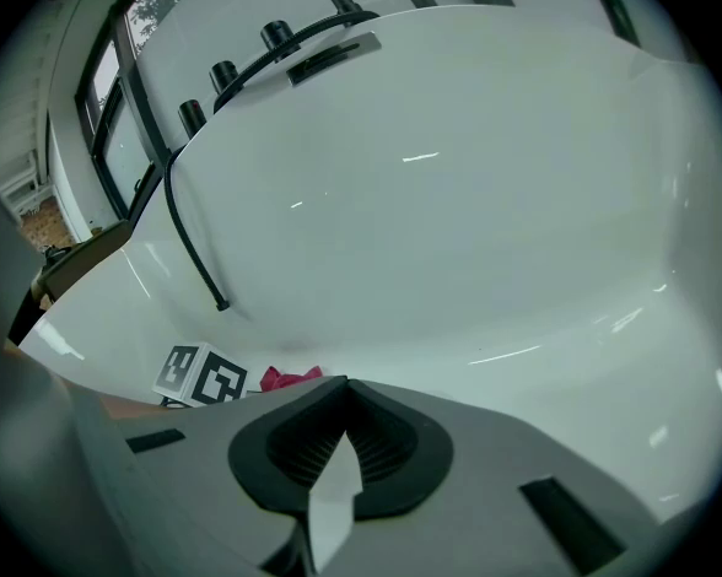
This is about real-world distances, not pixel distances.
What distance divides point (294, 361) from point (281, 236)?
249mm

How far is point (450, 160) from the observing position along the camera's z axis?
0.498 feet

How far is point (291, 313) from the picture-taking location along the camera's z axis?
28.8 centimetres

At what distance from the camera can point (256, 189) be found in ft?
0.648

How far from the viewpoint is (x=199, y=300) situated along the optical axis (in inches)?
12.98

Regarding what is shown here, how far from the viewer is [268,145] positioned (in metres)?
0.168

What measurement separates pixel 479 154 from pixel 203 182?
357 millimetres

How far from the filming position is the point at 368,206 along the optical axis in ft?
0.622

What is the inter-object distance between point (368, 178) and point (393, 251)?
0.083 m

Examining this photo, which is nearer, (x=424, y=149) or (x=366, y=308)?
(x=424, y=149)

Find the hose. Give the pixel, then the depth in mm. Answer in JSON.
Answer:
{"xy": [187, 243], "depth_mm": 234}

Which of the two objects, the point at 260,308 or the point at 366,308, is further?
the point at 260,308

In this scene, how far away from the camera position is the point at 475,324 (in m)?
0.233

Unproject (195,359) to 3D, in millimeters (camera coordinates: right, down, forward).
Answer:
(-172, 75, 146)

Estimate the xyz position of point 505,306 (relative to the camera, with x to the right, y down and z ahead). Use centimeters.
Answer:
(19.2, 2.4, 21.3)

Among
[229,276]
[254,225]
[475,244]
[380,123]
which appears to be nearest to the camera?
[380,123]

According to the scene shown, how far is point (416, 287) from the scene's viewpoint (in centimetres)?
22.6

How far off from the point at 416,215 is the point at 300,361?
0.324 m
